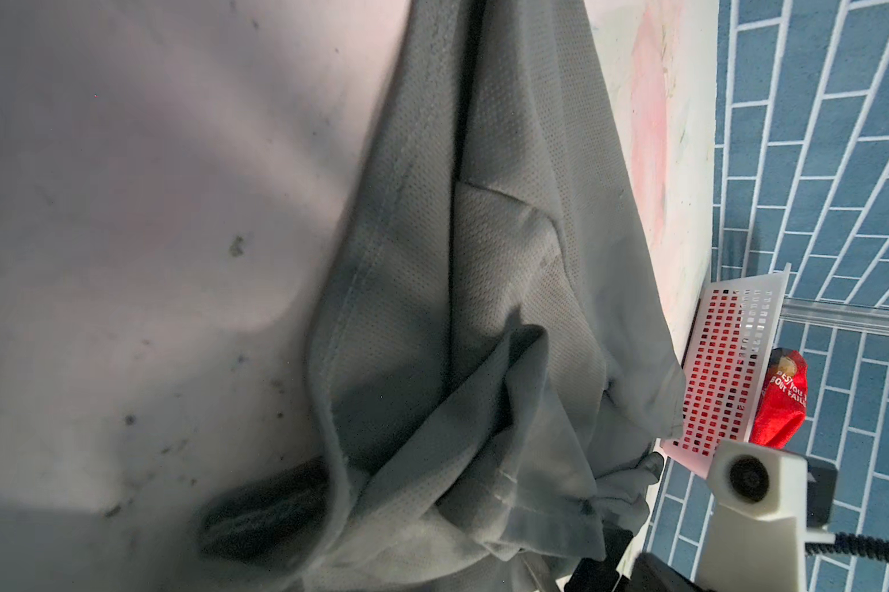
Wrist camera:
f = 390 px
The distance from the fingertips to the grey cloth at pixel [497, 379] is five centimetres.
